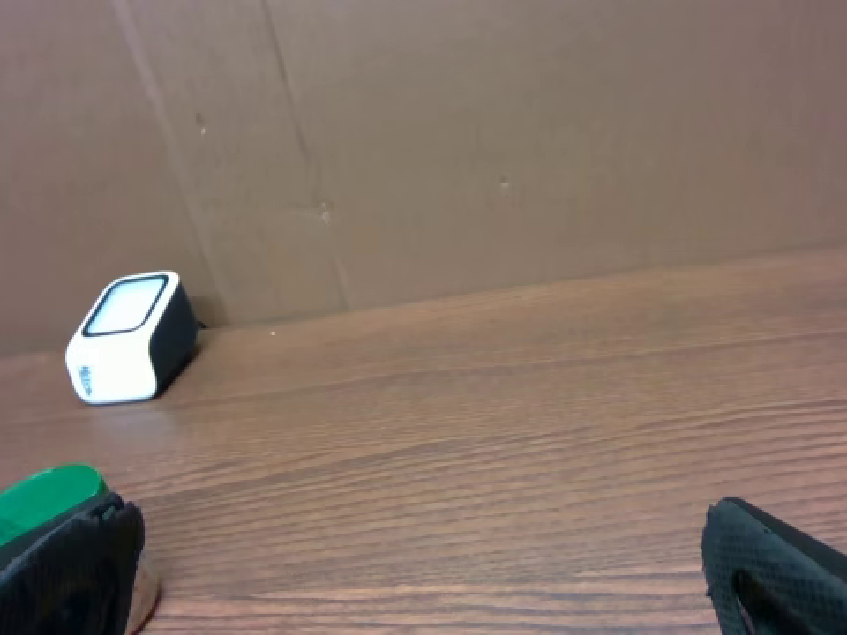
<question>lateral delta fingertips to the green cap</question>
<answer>It's 0.197 m to the left.</answer>
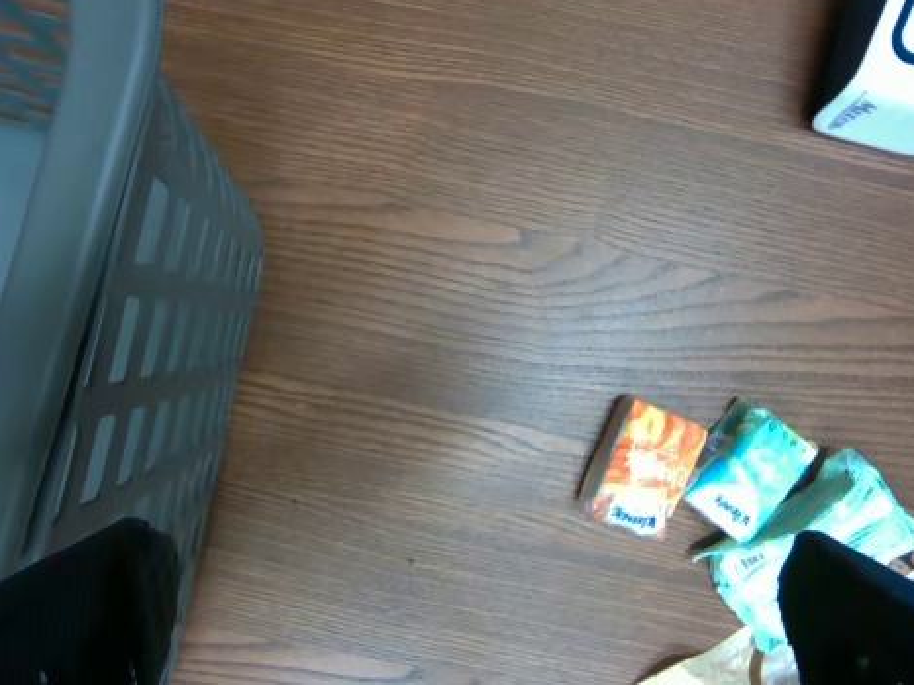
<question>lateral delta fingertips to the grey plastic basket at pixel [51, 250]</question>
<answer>It's 0.076 m to the left.</answer>
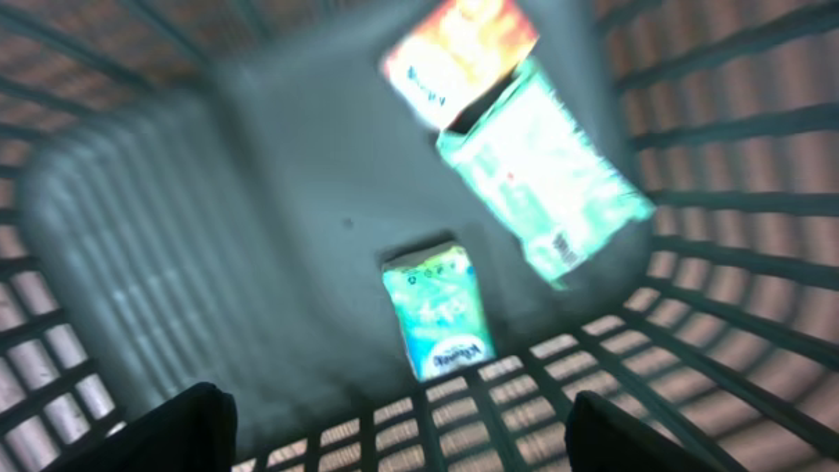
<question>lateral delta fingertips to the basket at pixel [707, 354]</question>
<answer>It's 0.154 m to the right.</answer>
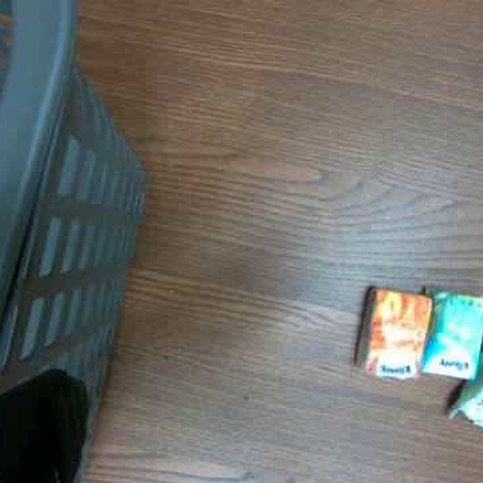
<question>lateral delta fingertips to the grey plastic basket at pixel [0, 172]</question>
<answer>It's 0.076 m to the left.</answer>
